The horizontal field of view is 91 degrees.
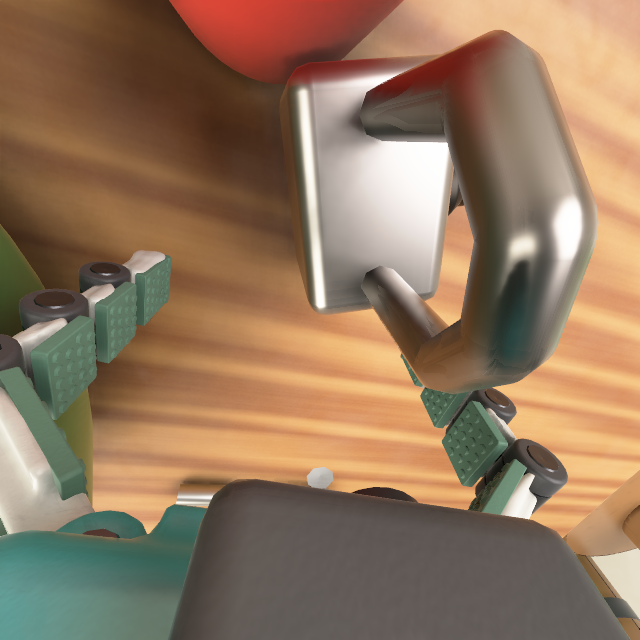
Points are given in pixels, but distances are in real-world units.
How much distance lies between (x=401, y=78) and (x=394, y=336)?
6.6cm

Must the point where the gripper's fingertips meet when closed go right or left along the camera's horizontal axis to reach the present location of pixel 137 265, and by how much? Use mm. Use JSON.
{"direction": "left", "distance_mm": 57}

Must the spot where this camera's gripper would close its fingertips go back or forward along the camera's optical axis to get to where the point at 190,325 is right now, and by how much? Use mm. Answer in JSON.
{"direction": "forward", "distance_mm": 61}

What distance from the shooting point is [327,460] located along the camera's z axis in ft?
0.993

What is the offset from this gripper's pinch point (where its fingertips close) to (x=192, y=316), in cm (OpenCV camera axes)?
(-7.3, 0.2, 5.8)

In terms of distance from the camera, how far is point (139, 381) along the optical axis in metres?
0.226

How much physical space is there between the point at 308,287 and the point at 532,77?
97mm

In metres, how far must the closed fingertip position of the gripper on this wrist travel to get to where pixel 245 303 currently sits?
0.071

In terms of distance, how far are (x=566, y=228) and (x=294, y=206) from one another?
0.113 meters

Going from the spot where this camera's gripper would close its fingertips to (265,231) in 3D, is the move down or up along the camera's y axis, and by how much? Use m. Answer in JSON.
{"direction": "up", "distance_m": 0.048}

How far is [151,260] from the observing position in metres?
0.123

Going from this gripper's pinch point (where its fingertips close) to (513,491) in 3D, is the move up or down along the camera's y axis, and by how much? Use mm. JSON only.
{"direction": "down", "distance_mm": 47}

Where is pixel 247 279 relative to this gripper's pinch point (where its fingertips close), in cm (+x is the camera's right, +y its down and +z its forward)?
(-3.6, -2.1, 5.1)

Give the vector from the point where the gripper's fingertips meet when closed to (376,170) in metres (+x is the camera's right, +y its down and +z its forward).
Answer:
(0.030, -0.048, -0.040)

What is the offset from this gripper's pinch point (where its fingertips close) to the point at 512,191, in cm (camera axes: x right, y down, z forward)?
(3.7, -1.4, -10.5)

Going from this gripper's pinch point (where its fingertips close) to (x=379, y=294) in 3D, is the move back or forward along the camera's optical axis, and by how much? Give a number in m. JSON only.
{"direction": "back", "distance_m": 0.037}

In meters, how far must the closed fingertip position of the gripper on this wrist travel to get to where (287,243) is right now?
0.062

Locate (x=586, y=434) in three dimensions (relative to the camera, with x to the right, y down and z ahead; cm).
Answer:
(29.4, 12.6, 34.8)

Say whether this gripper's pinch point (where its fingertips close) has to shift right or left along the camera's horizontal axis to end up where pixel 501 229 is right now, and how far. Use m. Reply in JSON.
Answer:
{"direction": "right", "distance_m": 0.037}

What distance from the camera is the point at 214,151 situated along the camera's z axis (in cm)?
16.4
